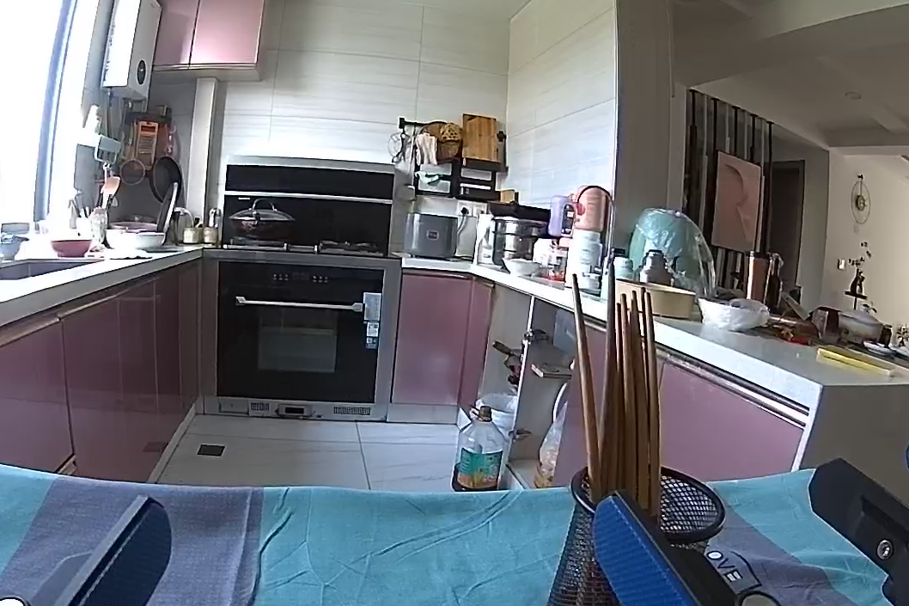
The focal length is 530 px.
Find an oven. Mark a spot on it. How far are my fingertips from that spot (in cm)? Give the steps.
Where the fingertips would meet: pixel (379, 487), depth ≈ 13.1 cm
Oven: pixel (296, 332), depth ≈ 245.0 cm
Ahead = object depth - fingertip depth = 245.0 - 13.1 = 231.9 cm
Right of the fingertips ≈ -39.0 cm
Down from the fingertips ≈ -11.8 cm
Distance = sqrt(ahead^2 + right^2 + down^2) = sqrt(231.9^2 + (-39.0)^2 + (-11.8)^2) = 235.5 cm
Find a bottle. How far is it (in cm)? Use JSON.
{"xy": [478, 444], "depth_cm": 186.8}
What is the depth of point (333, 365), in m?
2.515
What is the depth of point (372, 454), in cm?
224.4
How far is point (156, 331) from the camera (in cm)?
173.8
